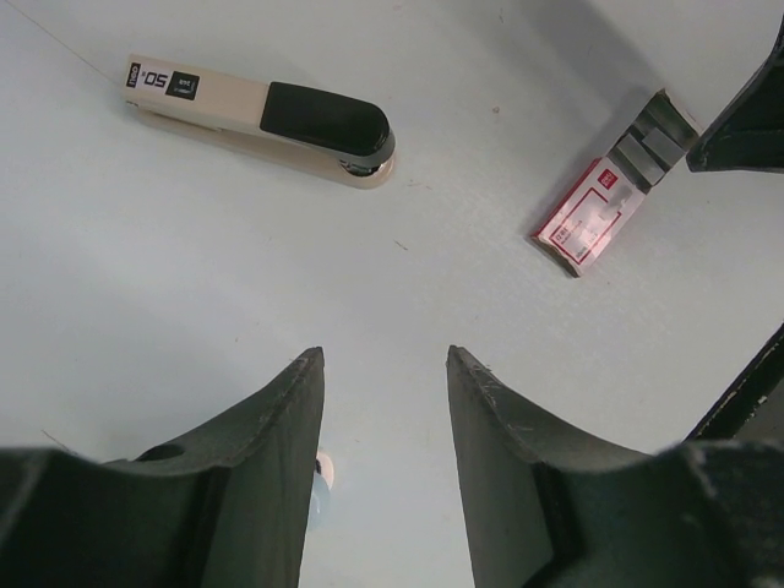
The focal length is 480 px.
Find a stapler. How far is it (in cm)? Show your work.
Position in the image: (336, 137)
Endpoints: (127, 73), (393, 154)
Size in the image = √((393 - 127)² + (154 - 73)²) = 278 px
Physical size ≈ 14.2 cm
Depth = focal length · physical size / size in the image = 480 · 14.2 / 278 = 24.5 cm
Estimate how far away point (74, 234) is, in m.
0.272
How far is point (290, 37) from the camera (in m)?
0.278
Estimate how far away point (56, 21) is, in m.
0.265
